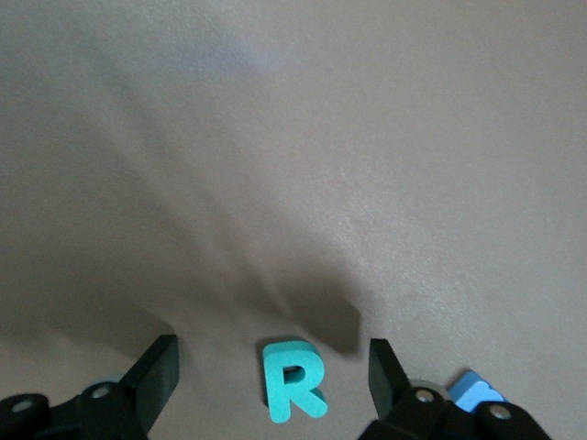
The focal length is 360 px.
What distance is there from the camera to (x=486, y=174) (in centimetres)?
14.9

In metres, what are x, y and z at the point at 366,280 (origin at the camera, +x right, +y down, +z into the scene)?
(0.030, 0.024, 0.152)

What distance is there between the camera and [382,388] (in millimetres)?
127

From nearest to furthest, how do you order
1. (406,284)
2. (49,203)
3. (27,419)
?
(27,419) → (49,203) → (406,284)

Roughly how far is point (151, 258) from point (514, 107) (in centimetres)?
15.9

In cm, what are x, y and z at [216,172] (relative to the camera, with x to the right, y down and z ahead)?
(-3.1, -2.0, 13.7)

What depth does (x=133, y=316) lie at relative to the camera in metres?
0.144

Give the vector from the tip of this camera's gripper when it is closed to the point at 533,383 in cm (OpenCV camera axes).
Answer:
(12.5, 1.5, 0.7)

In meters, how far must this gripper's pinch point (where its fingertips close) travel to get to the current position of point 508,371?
0.112

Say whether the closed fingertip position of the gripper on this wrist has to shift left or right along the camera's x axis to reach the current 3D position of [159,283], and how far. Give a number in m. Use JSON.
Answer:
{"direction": "left", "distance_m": 0.045}

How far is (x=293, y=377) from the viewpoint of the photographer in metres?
0.153

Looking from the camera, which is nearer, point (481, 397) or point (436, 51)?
point (436, 51)

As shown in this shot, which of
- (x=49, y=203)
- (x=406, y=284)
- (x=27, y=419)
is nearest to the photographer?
(x=27, y=419)

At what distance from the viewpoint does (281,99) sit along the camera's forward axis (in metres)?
0.135

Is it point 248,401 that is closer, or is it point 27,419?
point 27,419

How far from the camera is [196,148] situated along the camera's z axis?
0.134 m

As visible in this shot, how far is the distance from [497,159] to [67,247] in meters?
0.177

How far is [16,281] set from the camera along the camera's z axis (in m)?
0.136

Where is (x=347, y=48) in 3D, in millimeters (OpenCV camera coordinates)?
(19, -67, 134)

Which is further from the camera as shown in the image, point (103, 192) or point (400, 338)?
point (400, 338)

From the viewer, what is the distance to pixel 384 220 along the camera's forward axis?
0.484 ft

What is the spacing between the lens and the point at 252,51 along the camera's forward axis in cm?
13.0

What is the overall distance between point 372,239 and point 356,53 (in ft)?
0.241

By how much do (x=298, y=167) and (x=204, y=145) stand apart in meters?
0.037

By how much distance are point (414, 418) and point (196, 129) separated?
0.119 m

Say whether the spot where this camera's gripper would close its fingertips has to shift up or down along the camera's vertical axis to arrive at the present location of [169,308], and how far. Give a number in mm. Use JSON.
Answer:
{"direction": "up", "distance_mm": 28}

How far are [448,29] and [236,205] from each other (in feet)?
0.351
